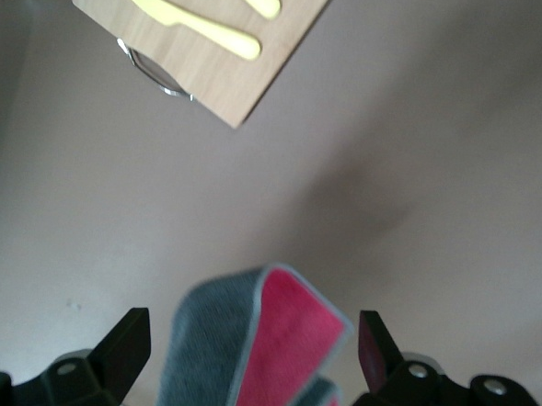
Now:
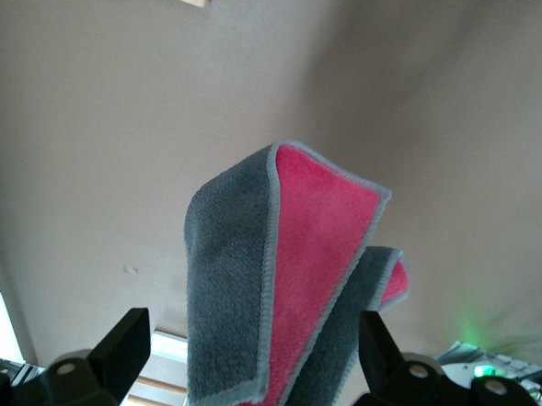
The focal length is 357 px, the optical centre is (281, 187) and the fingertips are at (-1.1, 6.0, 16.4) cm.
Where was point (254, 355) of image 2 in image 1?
out of view
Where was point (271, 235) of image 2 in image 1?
[242, 361]
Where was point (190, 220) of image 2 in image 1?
[182, 312]
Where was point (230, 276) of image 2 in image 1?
[202, 388]
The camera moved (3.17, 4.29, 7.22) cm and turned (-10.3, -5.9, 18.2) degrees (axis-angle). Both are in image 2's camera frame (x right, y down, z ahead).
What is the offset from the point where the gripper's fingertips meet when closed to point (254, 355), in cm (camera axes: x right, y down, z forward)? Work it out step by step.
Match in image 1: out of view, so can't triangulate
Estimated depth: about 14.6 cm
Right of the camera = (x - centre x) * depth / focal length = (254 - 281) * 14.6 / 357 = -1.1 cm
Down from the camera = (y - centre y) * depth / focal length = (355 - 187) * 14.6 / 357 = 6.9 cm
Offset = (right, down, depth) - fingertips = (-1.1, 6.9, 14.6) - (-1.1, 6.0, 16.4) = (0.0, 0.9, -1.8) cm
Between the fingers? yes
